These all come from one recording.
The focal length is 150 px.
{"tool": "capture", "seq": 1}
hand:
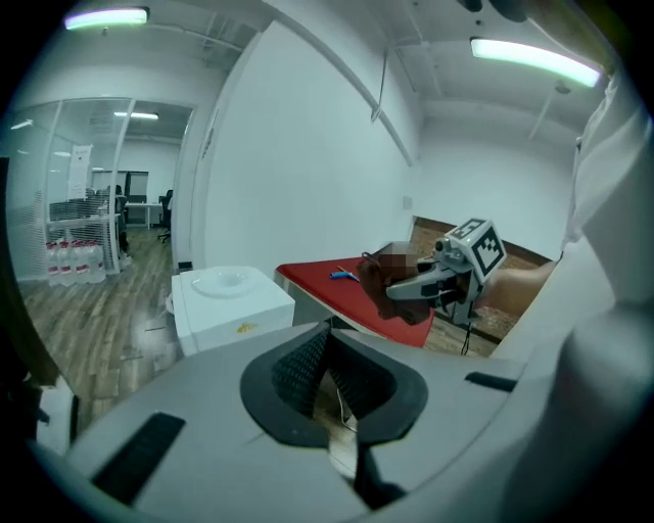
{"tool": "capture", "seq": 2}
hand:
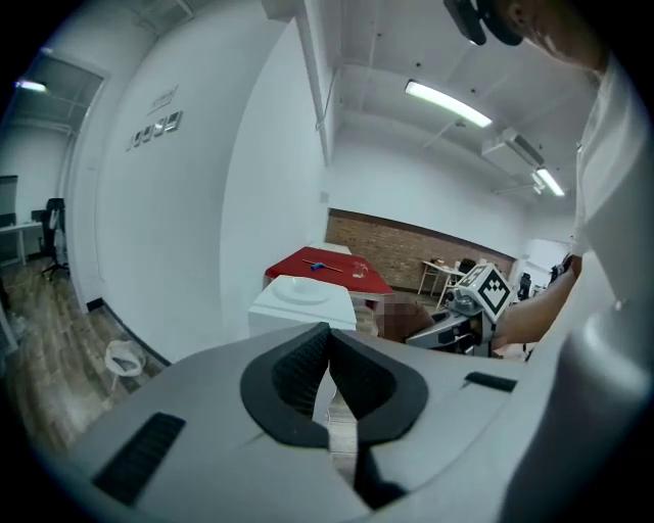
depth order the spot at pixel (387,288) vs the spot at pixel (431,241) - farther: spot at pixel (431,241)
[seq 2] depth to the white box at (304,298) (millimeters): 408
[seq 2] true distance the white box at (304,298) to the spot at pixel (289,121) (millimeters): 958
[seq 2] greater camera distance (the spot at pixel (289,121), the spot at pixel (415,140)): spot at pixel (415,140)
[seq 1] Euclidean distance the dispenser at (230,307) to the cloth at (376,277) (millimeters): 323
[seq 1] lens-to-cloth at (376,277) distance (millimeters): 223
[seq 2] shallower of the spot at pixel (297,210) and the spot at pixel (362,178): spot at pixel (297,210)
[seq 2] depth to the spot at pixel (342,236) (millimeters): 2977
